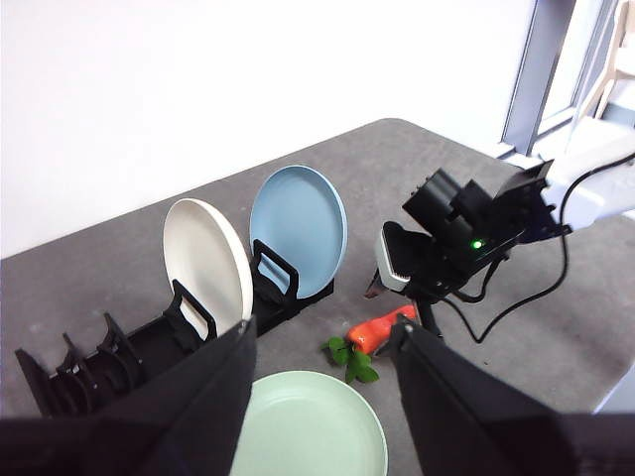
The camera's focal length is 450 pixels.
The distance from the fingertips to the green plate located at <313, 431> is 44.5 centimetres.
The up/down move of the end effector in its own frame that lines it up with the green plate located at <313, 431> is 32.6 centimetres down.
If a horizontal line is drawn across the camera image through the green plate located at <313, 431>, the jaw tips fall above it.
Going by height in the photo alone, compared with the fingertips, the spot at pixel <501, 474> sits lower.
